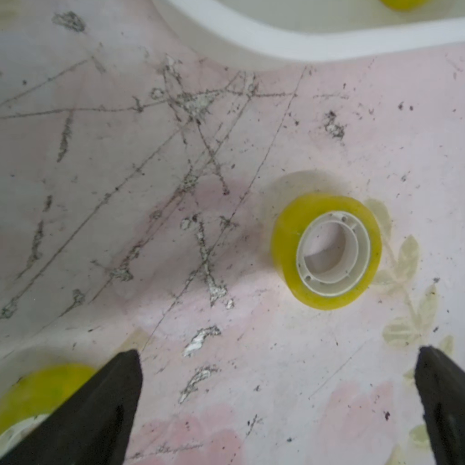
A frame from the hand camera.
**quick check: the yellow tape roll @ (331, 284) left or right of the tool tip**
right

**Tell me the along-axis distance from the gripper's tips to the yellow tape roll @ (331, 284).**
4.5 cm

